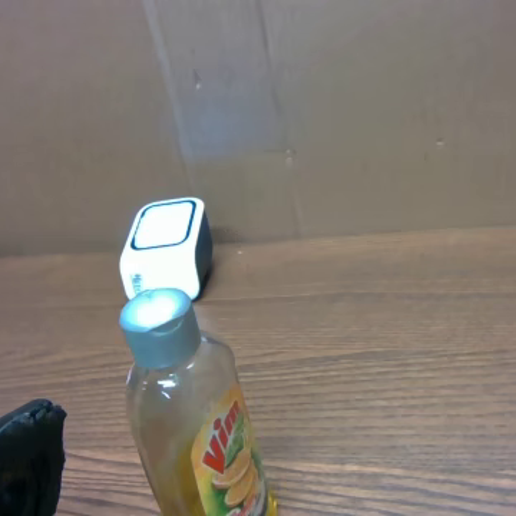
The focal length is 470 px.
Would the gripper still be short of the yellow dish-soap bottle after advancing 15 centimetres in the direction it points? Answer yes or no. no
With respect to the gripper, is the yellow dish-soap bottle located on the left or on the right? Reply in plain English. Left, I think.
